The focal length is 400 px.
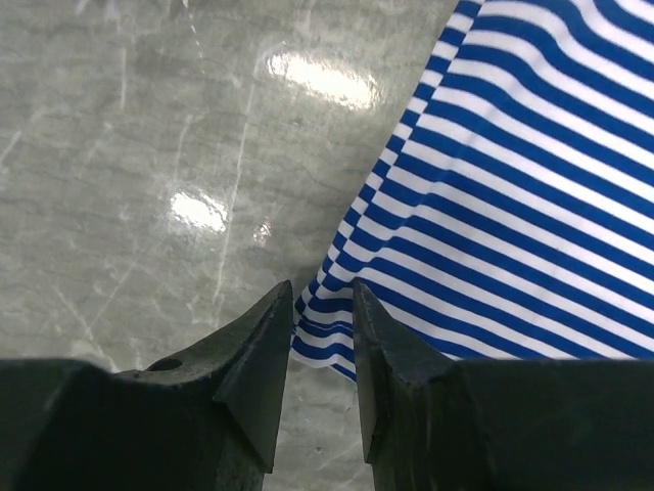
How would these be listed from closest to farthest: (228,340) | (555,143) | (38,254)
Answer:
(228,340) < (555,143) < (38,254)

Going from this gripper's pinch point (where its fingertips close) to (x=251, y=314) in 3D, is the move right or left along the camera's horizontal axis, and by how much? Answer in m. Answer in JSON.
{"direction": "left", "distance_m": 0.017}

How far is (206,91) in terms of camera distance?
143 mm

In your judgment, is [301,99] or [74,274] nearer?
[301,99]

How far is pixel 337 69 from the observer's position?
139 millimetres

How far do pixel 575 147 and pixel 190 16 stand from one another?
14.1 centimetres

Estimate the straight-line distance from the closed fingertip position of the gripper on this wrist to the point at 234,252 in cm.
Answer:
3.8

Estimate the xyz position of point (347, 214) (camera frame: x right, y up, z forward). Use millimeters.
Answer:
(5, 11, 145)

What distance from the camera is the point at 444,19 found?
13.4cm

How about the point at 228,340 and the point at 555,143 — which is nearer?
the point at 228,340

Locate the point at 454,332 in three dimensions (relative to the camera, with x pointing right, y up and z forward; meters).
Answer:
(0.046, -0.035, 0.156)

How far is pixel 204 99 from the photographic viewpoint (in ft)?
0.472

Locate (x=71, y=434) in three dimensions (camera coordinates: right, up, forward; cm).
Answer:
(-2.2, -1.6, 3.3)

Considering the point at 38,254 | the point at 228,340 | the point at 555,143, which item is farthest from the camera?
the point at 38,254

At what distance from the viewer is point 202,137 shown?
14.7 cm

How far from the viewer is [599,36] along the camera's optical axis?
131mm

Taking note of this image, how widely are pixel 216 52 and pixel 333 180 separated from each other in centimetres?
6.1

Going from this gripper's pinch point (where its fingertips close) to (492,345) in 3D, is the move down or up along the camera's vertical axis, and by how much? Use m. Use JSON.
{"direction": "down", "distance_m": 0.021}

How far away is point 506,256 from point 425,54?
77 mm

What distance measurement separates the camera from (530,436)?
0.030 m

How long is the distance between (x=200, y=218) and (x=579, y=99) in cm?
14.2

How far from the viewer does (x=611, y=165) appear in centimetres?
14.0

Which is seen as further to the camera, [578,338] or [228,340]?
[578,338]

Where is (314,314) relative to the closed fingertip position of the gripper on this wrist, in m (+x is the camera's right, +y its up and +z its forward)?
(-0.002, -0.008, 0.001)

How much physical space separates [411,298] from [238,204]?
75 millimetres

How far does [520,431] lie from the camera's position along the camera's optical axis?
3.0cm

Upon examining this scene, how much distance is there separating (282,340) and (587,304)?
0.115 meters
